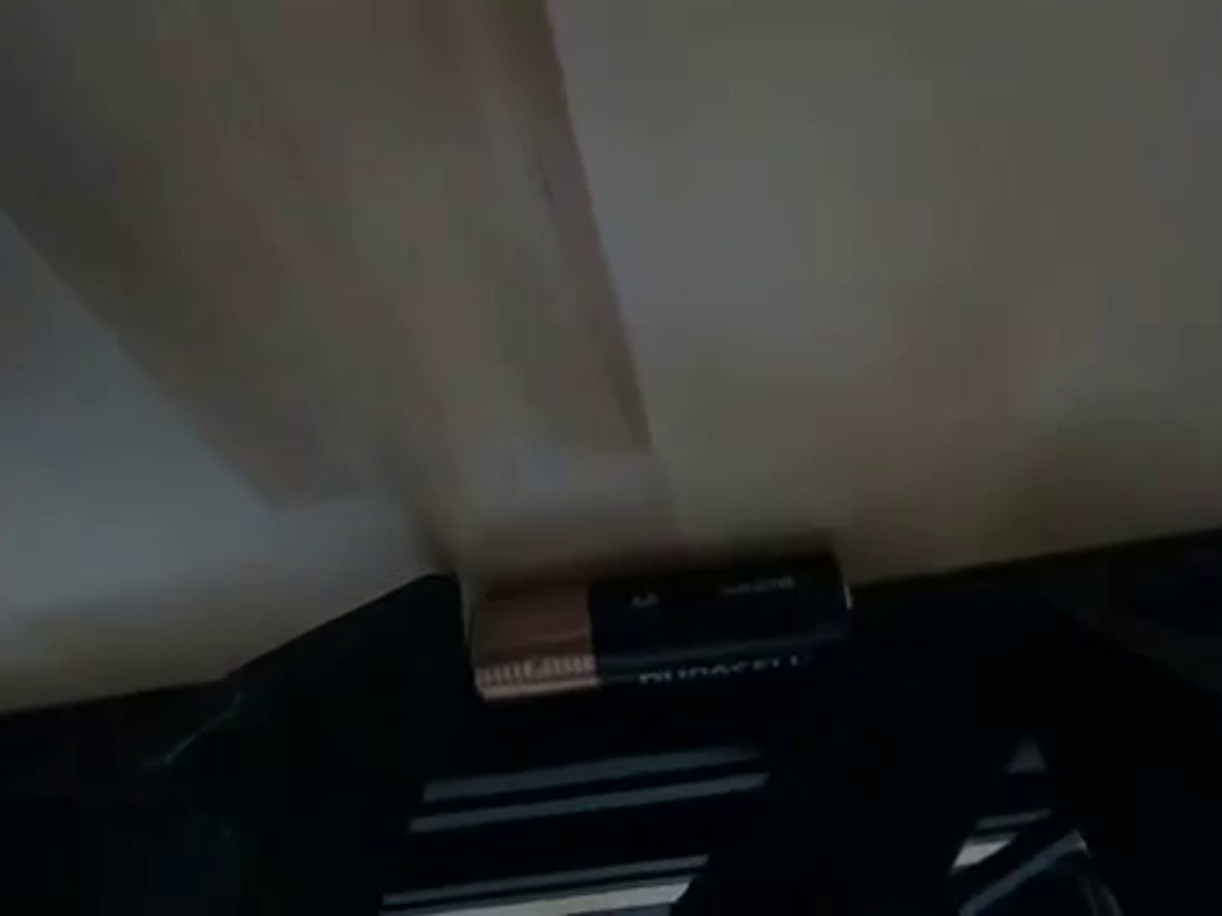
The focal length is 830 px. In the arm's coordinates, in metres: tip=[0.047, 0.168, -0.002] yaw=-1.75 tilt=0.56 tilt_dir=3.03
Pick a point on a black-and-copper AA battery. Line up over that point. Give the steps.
Black-and-copper AA battery: pixel (736, 621)
Spot straight below the gripper: (733, 602)
Offset right in the picture ≈ -0.001 m
Offset up in the picture ≈ 0.005 m (as if seen from straight overhead; perspective puts the point's pixel below the landing spot)
Picture right, in the arm's axes = (cos(yaw), sin(yaw)) = (cos(-1.75), sin(-1.75)) = (-0.178, -0.984)
Picture up, in the arm's axes = (-sin(yaw), cos(yaw)) = (0.984, -0.178)
Move = offset right × picture right + offset up × picture up = -0.001 × (-0.178, -0.984) + 0.005 × (0.984, -0.178) = (0.005, 0.000) m
Goal = tip + move = (0.047, 0.168) + (0.005, 0.000) = (0.052, 0.168) m
Distance to move = √(0.005² + 0.000²) = 0.005 m
Lined up already (within 0.02 m)? 0.005 < 0.02, so yes
